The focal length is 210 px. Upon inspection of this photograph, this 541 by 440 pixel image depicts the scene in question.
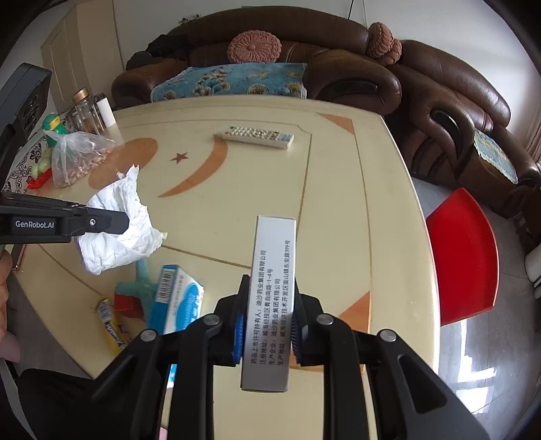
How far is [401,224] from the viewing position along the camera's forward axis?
0.275m

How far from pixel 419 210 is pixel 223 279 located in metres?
0.334

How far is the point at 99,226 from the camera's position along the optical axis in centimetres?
11.5

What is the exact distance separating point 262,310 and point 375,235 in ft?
0.774

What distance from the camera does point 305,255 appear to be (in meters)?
0.248

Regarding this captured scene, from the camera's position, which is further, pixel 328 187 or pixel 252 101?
pixel 252 101

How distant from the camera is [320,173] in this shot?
1.108 ft

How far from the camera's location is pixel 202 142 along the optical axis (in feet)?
1.326

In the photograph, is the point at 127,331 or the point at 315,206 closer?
the point at 127,331

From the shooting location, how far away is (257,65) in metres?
0.964

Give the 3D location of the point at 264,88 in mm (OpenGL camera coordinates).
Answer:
(-20, 681, -850)

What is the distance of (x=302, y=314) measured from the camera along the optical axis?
0.267 ft

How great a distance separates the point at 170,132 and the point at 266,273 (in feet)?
1.652

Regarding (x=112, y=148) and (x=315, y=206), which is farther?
(x=112, y=148)

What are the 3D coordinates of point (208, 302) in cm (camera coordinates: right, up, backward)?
(-6.6, -8.2, -21.4)

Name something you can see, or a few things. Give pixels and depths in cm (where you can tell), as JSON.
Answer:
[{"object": "blue box", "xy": [178, 298], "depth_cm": 16.3}, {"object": "white box", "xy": [271, 298], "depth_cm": 8.8}, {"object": "table", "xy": [338, 220], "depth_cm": 27.9}, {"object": "clear bag", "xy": [79, 157]}, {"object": "tissue", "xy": [115, 250], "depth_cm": 12.9}, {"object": "wrapper", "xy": [112, 325], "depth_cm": 16.5}]

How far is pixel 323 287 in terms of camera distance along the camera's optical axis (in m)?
0.225

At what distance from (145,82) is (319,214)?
144.6cm
